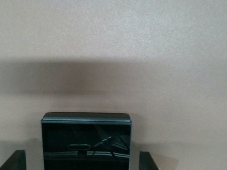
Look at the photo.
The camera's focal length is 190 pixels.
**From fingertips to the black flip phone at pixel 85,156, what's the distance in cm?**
approx. 1.3cm

